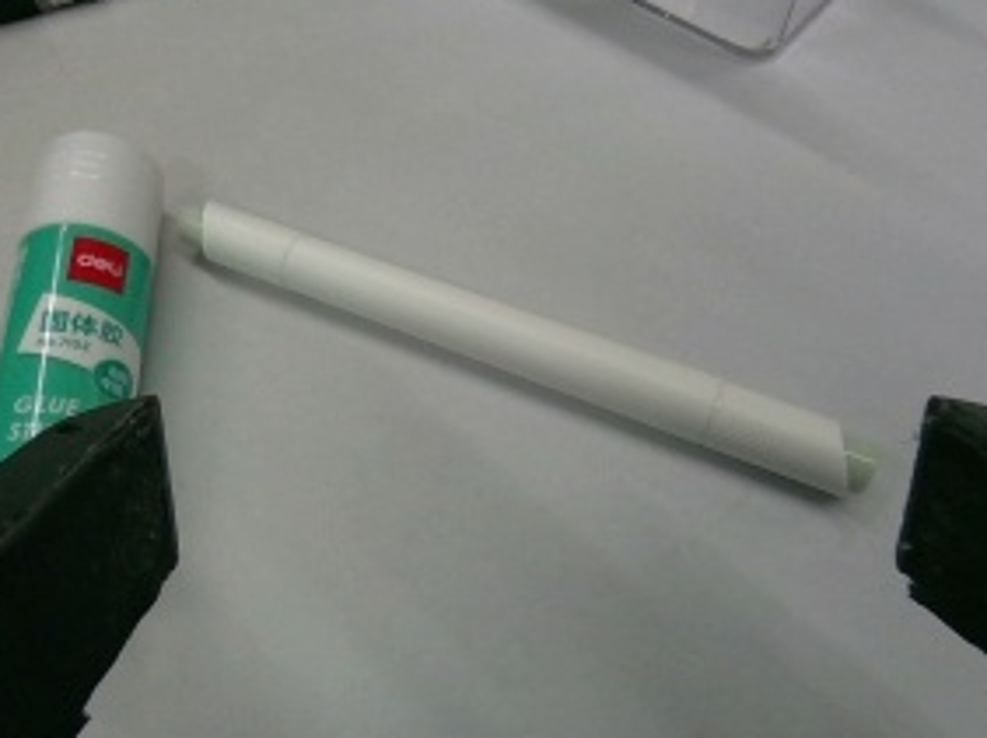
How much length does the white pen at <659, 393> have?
14.6 centimeters

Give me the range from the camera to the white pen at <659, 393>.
14.2 centimeters

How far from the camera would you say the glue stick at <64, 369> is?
13.1 centimeters

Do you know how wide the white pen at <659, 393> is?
1.2 centimeters

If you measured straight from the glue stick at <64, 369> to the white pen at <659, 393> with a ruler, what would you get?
10.6 centimeters

